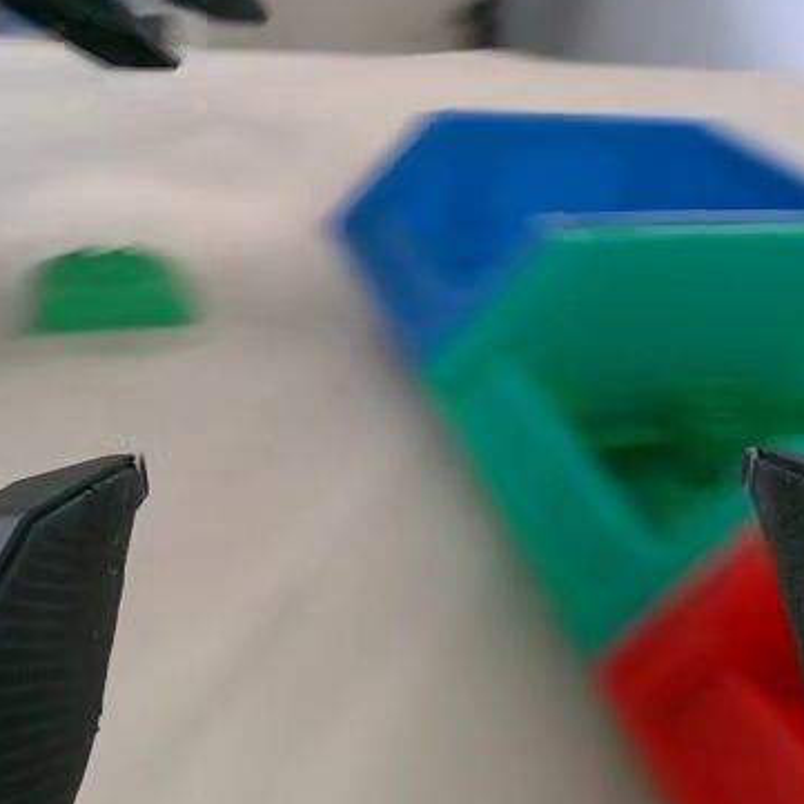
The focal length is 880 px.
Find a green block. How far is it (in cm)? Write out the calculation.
Pixel: (87, 288)
Opposite edges: (37, 293), (186, 285)
Size in pixels = √((186 − 37)² + (293 − 285)²) = 149 px
Actual size ≈ 5.4 cm
Depth = focal length × actual size / size in pixels = 880 × 5.4 / 149 = 31.9 cm
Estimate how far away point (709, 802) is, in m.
0.170
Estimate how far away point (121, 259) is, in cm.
34.1
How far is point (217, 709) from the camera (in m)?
0.205
